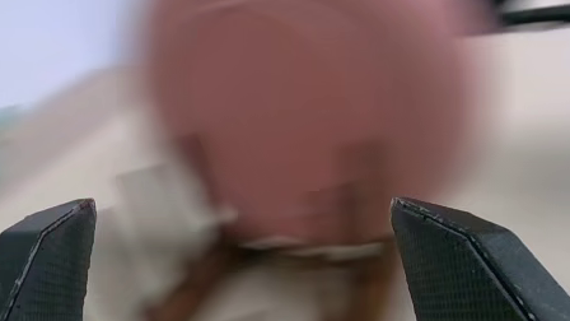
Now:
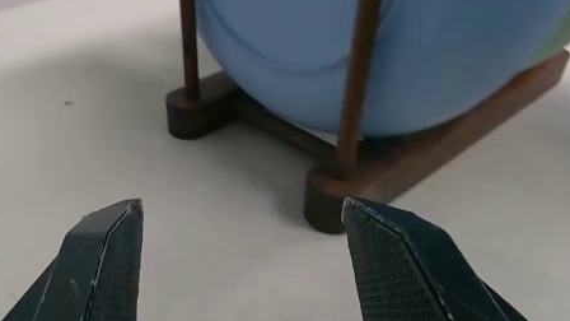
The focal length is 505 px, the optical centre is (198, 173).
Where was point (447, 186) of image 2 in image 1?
out of view
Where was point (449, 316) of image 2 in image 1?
on the gripper
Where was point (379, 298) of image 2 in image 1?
on the gripper
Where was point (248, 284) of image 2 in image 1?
out of view
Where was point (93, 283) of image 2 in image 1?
on the gripper
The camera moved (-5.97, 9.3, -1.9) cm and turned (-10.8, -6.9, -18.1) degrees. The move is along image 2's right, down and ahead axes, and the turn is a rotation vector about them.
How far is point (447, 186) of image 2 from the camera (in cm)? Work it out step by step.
In image 1: out of view, so can't triangulate
Depth by eye ≈ 21.3 cm
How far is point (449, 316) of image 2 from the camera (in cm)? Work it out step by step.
In image 1: it moves with the camera, so can't triangulate
Depth by eye ≈ 6.4 cm
